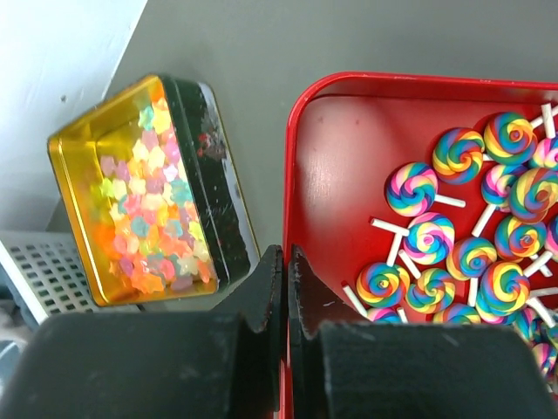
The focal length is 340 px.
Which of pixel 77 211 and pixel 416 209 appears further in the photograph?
pixel 77 211

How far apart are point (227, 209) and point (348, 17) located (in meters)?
0.165

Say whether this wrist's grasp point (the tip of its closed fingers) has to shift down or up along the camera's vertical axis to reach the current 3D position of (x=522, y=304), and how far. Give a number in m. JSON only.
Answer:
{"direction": "down", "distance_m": 0.028}

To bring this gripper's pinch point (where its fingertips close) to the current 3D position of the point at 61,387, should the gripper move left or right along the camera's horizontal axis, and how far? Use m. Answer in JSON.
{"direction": "left", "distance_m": 0.021}

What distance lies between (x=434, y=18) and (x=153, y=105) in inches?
9.23

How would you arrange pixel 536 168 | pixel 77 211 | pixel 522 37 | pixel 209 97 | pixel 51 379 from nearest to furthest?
pixel 51 379 < pixel 536 168 < pixel 522 37 < pixel 209 97 < pixel 77 211

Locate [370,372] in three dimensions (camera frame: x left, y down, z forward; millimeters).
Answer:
(-8, 15, 30)

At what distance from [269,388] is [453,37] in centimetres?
22.2

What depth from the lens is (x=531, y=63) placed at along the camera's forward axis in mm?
187

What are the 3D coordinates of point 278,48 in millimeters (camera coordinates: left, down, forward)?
(4, -122, 256)

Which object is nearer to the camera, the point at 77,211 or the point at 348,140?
the point at 348,140

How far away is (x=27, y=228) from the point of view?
430 mm

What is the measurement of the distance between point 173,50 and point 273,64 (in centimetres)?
10.5

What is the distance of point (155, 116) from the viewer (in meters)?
0.309

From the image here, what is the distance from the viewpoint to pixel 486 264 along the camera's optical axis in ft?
0.569

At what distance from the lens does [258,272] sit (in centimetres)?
11.0

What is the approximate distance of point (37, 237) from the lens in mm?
343

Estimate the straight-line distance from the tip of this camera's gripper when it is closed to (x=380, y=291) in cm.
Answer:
6.0

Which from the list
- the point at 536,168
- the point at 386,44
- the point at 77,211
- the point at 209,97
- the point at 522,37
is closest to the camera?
the point at 536,168

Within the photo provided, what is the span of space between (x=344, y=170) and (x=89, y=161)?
306mm

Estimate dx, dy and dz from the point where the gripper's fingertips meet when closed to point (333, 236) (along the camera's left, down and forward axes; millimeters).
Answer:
(-25, -6, 25)

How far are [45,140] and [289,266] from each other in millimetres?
355

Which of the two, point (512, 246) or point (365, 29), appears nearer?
point (512, 246)

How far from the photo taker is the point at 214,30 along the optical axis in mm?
281

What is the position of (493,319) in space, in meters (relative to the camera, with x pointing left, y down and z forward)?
(-0.108, 0.056, 0.173)

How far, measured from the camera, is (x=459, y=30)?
0.200m

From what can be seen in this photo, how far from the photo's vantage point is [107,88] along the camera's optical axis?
351 millimetres
